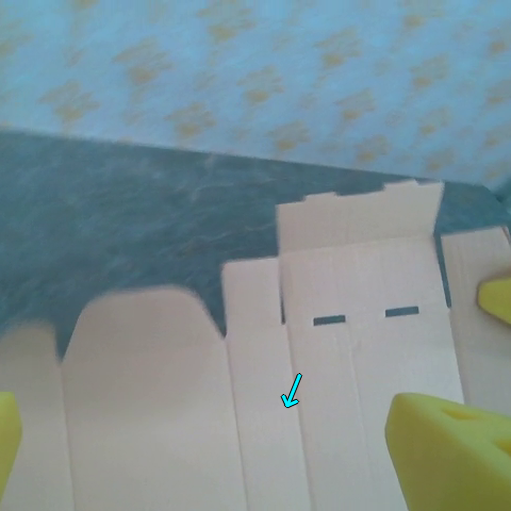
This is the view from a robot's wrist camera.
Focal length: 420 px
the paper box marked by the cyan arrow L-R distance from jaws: 2.1 inches right
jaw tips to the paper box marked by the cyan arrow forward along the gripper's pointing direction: 4.9 inches
